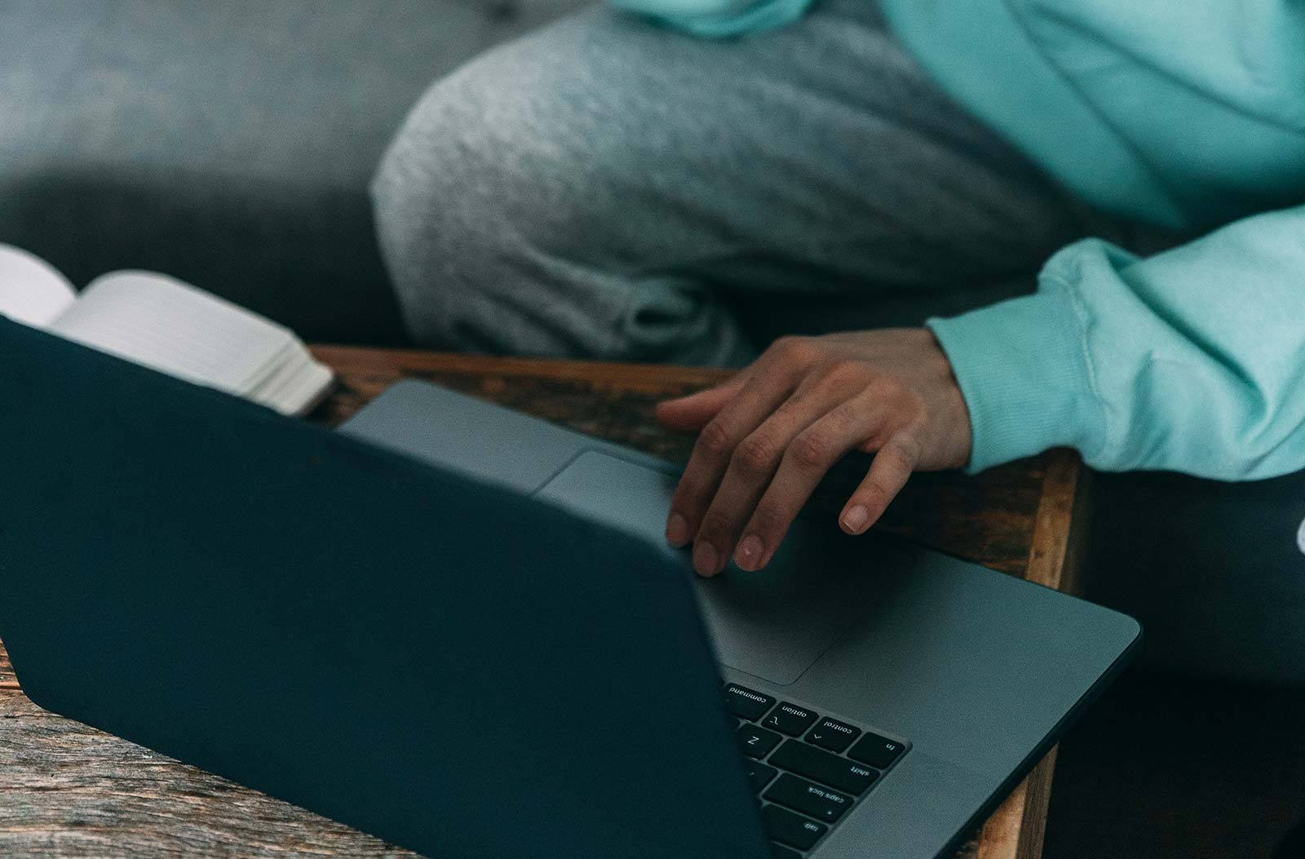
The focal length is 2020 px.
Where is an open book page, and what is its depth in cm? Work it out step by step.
Position in the image: (193, 337)
Endpoints: (76, 300), (326, 384)
Size in the image = sqrt((326 - 76)^2 + (384 - 300)^2) = 264 px
Real size ≈ 12.8 cm
Distance = focal length * real size / size in the image = 2020 * 12.8 / 264 = 97.9 cm
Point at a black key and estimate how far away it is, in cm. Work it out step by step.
Position in the image: (824, 767)
Endpoints: (776, 752), (872, 782)
Size in the image = sqrt((872 - 776)^2 + (782 - 752)^2) = 101 px
Real size ≈ 3.6 cm
Distance = focal length * real size / size in the image = 2020 * 3.6 / 101 = 72.0 cm
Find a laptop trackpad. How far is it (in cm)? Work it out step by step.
Position in the image: (735, 597)
Endpoints: (560, 471), (842, 630)
Size in the image = sqrt((842 - 560)^2 + (630 - 471)^2) = 324 px
Real size ≈ 13.0 cm
Distance = focal length * real size / size in the image = 2020 * 13.0 / 324 = 81.0 cm
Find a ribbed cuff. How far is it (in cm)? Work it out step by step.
Position in the image: (1024, 378)
Endpoints: (993, 304), (1050, 447)
Size in the image = sqrt((1050 - 993)^2 + (447 - 304)^2) = 154 px
Real size ≈ 6.5 cm
Distance = focal length * real size / size in the image = 2020 * 6.5 / 154 = 85.3 cm
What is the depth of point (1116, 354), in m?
0.853
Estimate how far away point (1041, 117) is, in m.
1.054
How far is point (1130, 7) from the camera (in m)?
0.952
